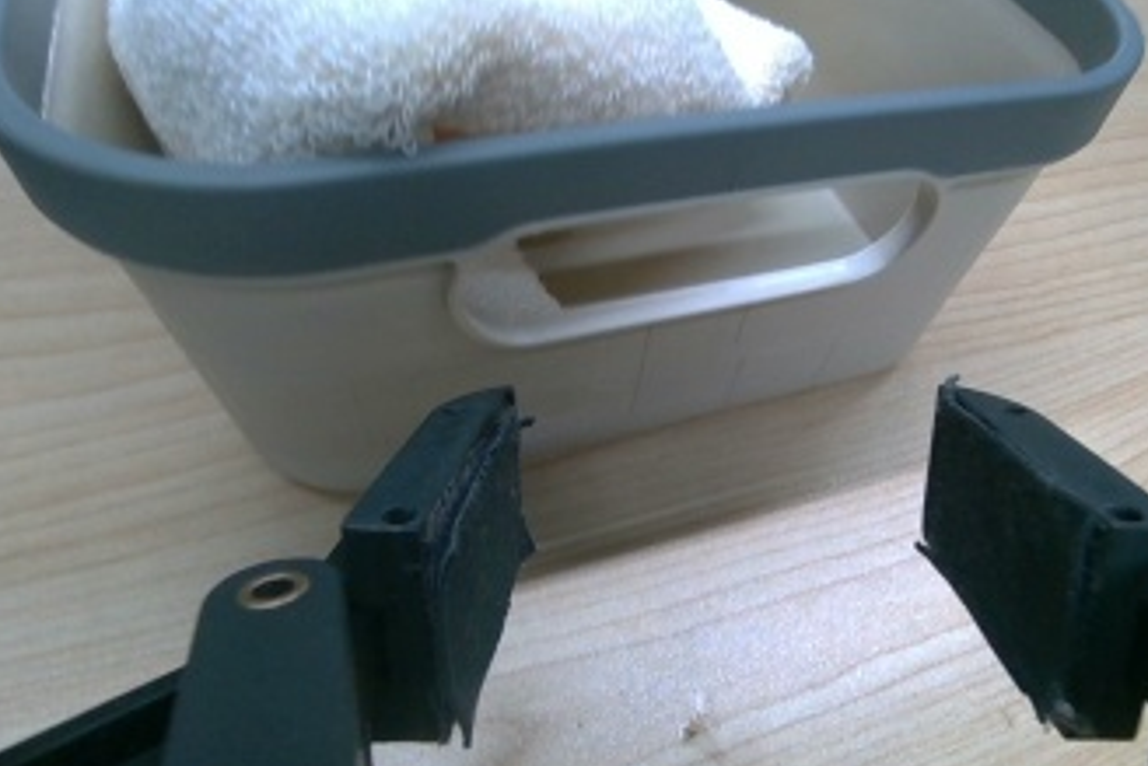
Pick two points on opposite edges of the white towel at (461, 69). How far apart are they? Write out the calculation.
True span ~ 13.7 cm
Edges: (124, 69), (810, 69)
Apparent span = 810 - 124 = 686 px
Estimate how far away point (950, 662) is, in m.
0.159
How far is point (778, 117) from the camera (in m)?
0.110
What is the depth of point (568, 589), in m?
0.159
